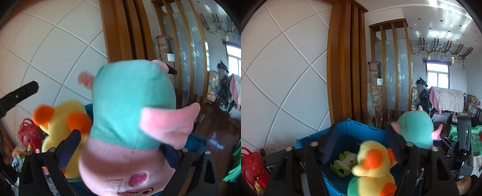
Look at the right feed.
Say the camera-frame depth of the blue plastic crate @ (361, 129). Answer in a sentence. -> Seen from the camera, the blue plastic crate @ (361, 129) lies at a depth of 572mm.
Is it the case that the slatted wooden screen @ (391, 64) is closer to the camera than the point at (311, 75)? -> no
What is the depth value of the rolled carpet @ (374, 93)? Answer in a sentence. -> In this image, the depth of the rolled carpet @ (374, 93) is roughly 1231mm.
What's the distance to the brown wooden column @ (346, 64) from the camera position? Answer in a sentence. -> In this image, the depth of the brown wooden column @ (346, 64) is roughly 785mm.
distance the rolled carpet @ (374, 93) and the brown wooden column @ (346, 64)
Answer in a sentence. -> The 3D distance between the rolled carpet @ (374, 93) and the brown wooden column @ (346, 64) comes to 589mm.
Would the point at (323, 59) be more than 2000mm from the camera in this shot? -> no
